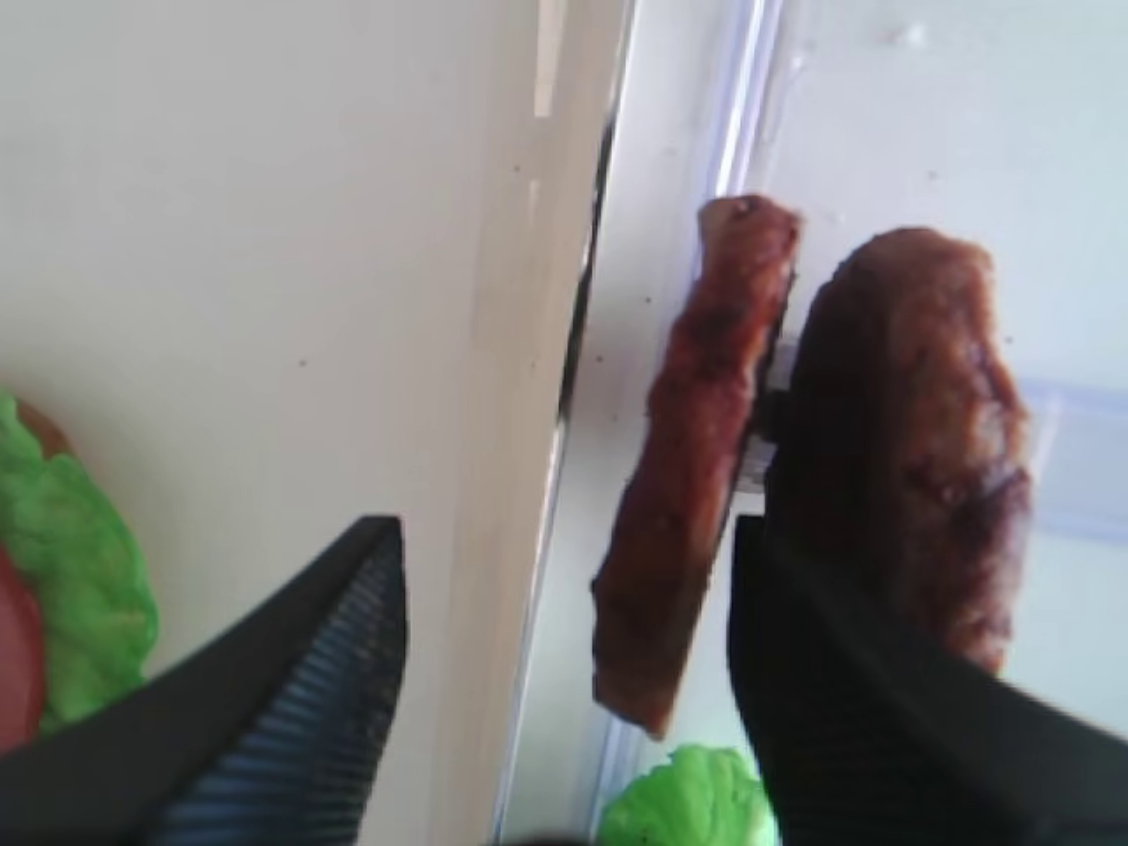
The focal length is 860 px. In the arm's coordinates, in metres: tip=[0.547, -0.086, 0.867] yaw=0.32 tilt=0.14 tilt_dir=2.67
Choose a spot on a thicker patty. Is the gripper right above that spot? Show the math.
Thicker patty: pixel (917, 441)
Spot straight below the gripper: (599, 413)
Error right in the image: about 0.044 m
Error up in the image: about 0.024 m (as if seen from straight overhead; perspective puts the point's pixel below the landing spot)
Image right, in the arm's axes = (cos(yaw), sin(yaw)) = (cos(0.32), sin(0.32)) = (0.949, 0.315)
Image up, in the arm's axes = (-sin(yaw), cos(yaw)) = (-0.315, 0.949)
Move = error right * image right + error up * image up = 0.044 * (0.949, 0.315) + 0.024 * (-0.315, 0.949) = (0.034, 0.037) m
New position = tip + move = (0.547, -0.086) + (0.034, 0.037) = (0.581, -0.049) m
Length of the move = sqrt(0.034^2 + 0.037^2) = 0.050 m
Lined up (within 0.02 m)? 0.050 >= 0.02, so no
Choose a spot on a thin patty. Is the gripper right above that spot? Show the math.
Thin patty: pixel (691, 452)
Spot straight below the gripper: (599, 413)
Error right in the image: about 0.017 m
Error up in the image: about 0.022 m (as if seen from straight overhead; perspective puts the point's pixel below the landing spot)
Image right, in the arm's axes = (cos(yaw), sin(yaw)) = (cos(0.32), sin(0.32)) = (0.949, 0.315)
Image up, in the arm's axes = (-sin(yaw), cos(yaw)) = (-0.315, 0.949)
Move = error right * image right + error up * image up = 0.017 * (0.949, 0.315) + 0.022 * (-0.315, 0.949) = (0.009, 0.026) m
New position = tip + move = (0.547, -0.086) + (0.009, 0.026) = (0.556, -0.060) m
Length of the move = sqrt(0.009^2 + 0.026^2) = 0.028 m
Lined up (within 0.02 m)? 0.028 >= 0.02, so no
